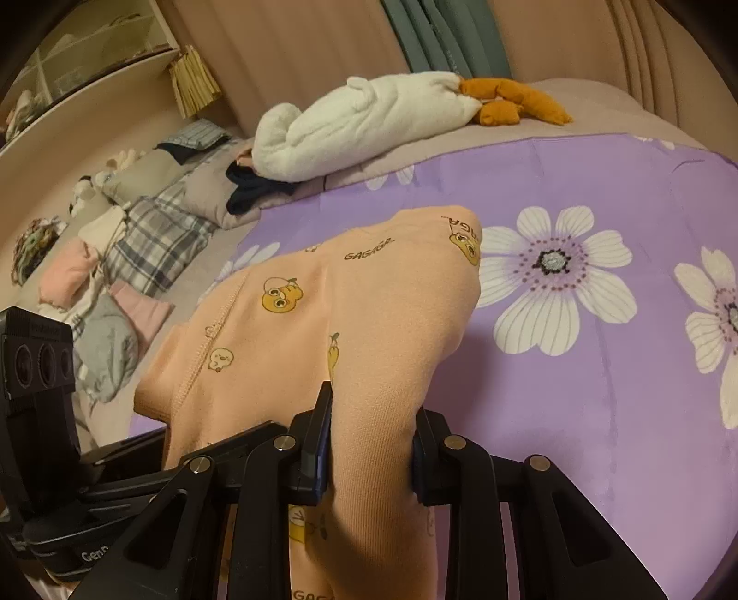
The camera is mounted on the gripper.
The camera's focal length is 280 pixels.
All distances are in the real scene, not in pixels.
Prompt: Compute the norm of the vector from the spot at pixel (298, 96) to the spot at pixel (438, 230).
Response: 149.6cm

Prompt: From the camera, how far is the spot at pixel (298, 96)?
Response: 109.3cm

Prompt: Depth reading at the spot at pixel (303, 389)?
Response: 12.9cm

